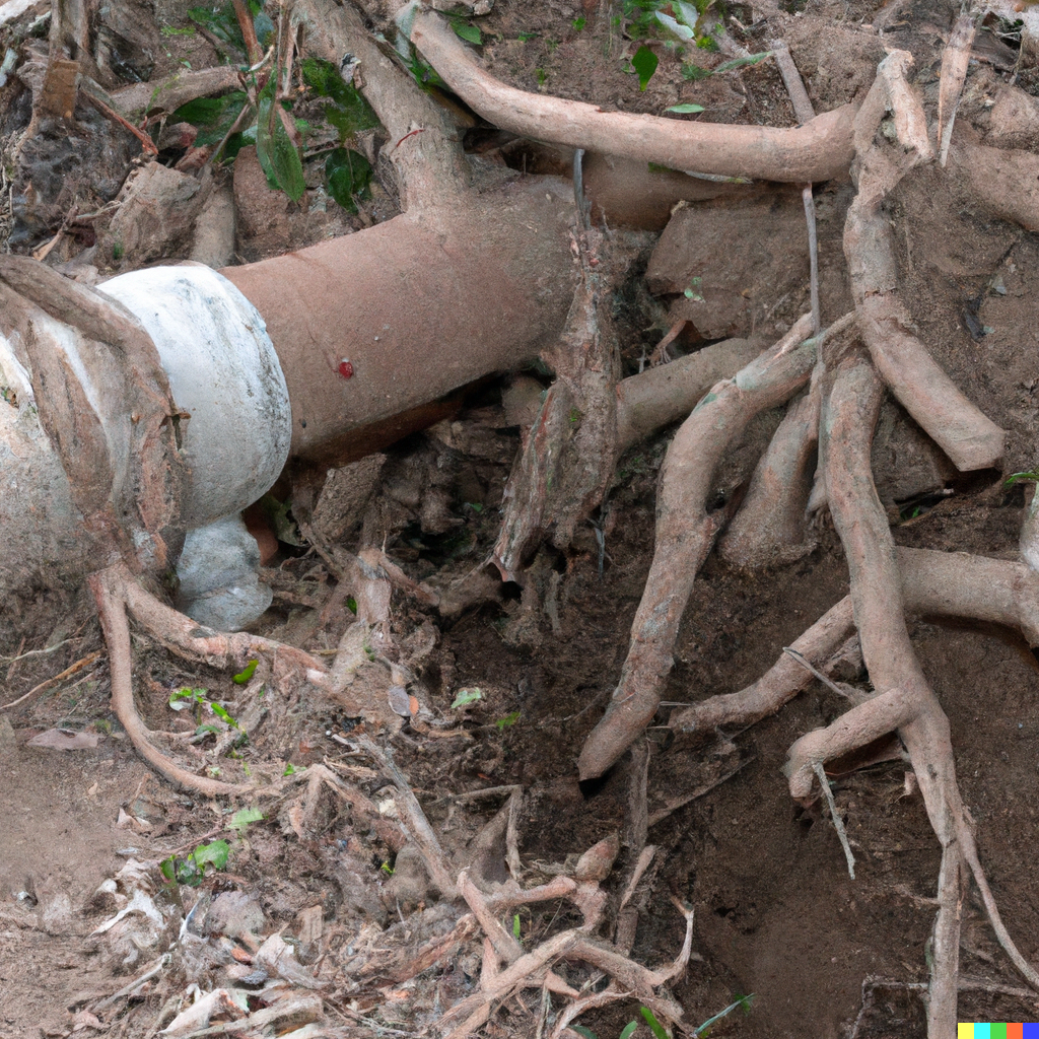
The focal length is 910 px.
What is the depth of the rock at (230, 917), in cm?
172.7
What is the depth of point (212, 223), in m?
3.316
